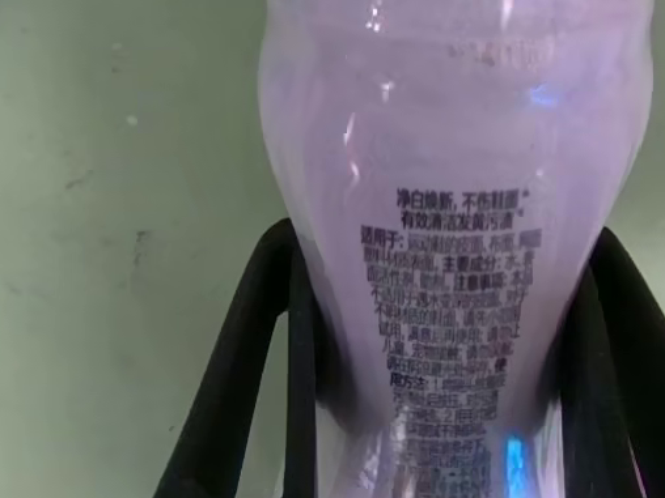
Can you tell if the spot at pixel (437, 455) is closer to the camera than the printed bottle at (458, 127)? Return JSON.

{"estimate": false}

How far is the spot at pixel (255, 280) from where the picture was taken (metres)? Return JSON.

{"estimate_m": 0.138}

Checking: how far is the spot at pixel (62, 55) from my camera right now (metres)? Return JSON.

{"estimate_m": 0.124}

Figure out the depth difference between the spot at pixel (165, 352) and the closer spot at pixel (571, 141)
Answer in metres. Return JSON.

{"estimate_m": 0.038}

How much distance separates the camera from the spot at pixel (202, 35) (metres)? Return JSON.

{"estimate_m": 0.122}

